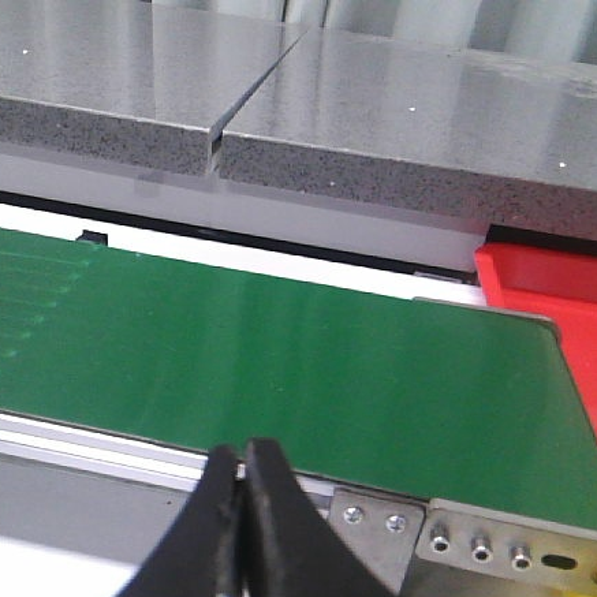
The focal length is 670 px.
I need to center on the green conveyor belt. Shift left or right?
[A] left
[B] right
[B]
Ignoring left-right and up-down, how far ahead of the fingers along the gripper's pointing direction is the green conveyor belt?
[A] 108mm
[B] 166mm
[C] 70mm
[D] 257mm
[B]
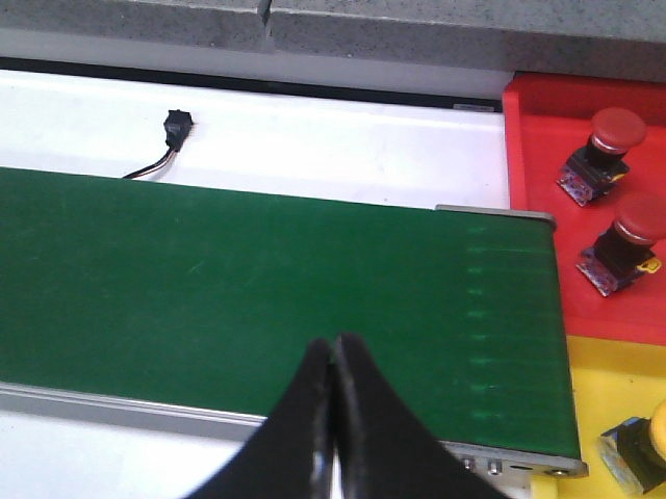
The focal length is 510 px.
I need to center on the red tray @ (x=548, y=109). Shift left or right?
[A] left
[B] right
[B]
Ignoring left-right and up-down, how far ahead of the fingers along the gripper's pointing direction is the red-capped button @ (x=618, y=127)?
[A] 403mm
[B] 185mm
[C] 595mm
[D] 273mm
[D]
